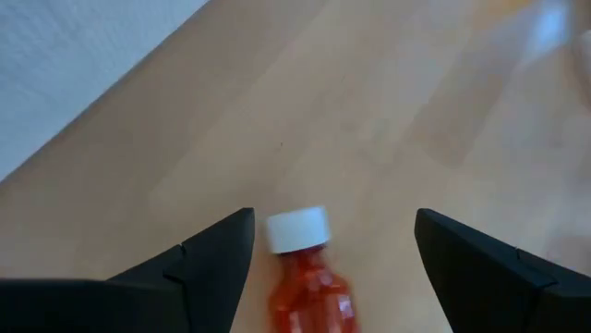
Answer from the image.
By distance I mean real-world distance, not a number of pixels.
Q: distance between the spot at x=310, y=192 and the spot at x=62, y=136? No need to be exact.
approx. 13 centimeters

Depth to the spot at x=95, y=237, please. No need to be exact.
approx. 14 centimeters

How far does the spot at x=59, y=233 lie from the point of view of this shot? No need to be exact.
approx. 14 centimeters

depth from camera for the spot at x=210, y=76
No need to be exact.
approx. 17 centimeters

